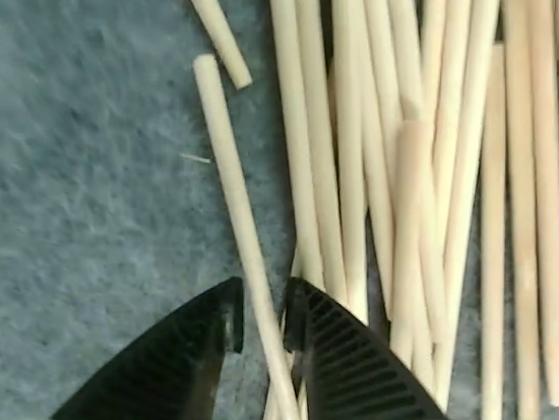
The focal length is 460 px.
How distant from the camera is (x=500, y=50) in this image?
0.115 metres

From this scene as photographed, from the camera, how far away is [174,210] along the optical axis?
124 millimetres

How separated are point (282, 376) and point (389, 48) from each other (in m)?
0.093

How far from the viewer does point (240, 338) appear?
0.417 feet

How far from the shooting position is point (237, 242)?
125mm

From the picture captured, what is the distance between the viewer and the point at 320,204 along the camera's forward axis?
0.403 feet

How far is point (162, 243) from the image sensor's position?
12.6cm

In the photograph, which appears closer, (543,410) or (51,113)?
(51,113)

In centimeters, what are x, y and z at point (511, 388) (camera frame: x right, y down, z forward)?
(7.0, 5.4, 14.0)

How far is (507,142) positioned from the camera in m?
0.122

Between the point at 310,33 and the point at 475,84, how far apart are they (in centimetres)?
4.3

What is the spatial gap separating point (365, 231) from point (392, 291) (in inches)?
0.70

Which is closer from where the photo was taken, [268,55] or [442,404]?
[268,55]

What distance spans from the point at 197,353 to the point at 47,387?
6.8 cm

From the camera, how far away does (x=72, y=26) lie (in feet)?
0.372

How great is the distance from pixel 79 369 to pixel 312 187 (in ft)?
0.283

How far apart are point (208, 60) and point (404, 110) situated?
5.0 centimetres

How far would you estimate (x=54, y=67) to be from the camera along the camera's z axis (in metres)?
0.116

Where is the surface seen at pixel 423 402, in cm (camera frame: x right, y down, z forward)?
(2.6, 3.5, 8.4)

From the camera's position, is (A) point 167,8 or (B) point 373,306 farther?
(B) point 373,306

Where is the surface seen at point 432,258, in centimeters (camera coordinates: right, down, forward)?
(4.1, 1.3, 12.3)
